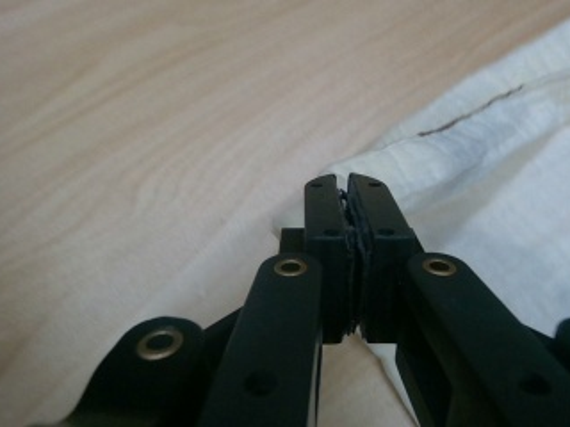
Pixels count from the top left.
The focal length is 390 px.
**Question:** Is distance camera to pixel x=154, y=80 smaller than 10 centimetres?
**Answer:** no

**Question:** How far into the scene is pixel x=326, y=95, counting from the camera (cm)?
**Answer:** 17.7 centimetres

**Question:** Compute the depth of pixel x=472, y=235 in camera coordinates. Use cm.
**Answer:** 14.7 centimetres

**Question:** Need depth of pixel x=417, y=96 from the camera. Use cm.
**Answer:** 17.5 centimetres

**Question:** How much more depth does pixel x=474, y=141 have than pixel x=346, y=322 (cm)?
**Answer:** 7.6 centimetres

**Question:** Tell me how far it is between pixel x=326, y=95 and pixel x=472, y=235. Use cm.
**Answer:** 8.9 centimetres

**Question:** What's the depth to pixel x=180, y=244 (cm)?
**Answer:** 15.0 centimetres

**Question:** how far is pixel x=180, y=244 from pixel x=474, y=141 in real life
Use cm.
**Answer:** 12.9 centimetres

